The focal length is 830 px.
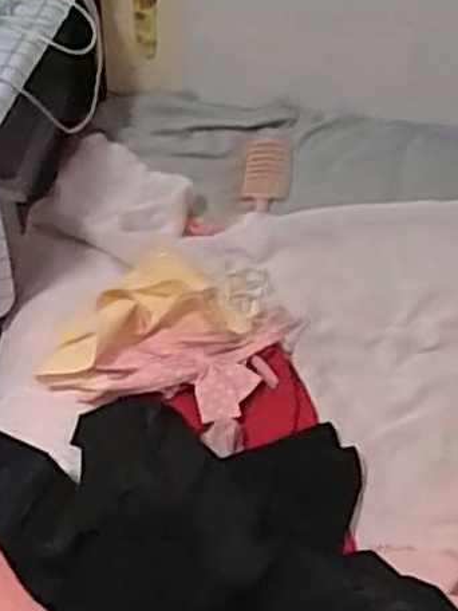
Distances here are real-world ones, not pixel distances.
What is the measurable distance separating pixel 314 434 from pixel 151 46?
26.62 inches

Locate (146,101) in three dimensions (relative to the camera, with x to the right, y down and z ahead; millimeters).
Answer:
(-133, -331, 1334)

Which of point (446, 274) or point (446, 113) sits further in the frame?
point (446, 113)

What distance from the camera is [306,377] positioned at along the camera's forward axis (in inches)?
39.93

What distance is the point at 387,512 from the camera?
90.5 centimetres

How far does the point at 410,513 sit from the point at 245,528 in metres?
0.21

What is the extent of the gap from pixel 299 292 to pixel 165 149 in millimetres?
372

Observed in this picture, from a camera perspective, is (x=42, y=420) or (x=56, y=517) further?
(x=42, y=420)

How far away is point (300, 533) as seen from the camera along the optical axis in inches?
31.01

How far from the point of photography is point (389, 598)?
737 millimetres

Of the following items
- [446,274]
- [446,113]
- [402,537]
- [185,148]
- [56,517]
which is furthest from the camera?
[446,113]

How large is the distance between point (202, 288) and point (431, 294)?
0.31 metres

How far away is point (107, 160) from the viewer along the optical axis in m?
1.23

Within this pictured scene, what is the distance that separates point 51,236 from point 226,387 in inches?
14.58

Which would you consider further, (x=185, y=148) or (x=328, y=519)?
(x=185, y=148)

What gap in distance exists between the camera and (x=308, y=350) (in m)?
1.04

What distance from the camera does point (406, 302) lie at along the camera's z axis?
1.09 metres

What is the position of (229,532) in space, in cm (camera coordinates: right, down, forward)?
(0.1, 21.2, 79.1)

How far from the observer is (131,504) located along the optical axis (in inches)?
32.24

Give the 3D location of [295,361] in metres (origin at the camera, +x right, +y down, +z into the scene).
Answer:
(0.082, 0.068, 1.021)

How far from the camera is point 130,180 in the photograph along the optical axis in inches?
47.99

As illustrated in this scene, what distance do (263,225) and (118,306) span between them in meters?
0.27

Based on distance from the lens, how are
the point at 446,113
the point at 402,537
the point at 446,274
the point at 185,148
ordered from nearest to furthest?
the point at 402,537 → the point at 446,274 → the point at 185,148 → the point at 446,113
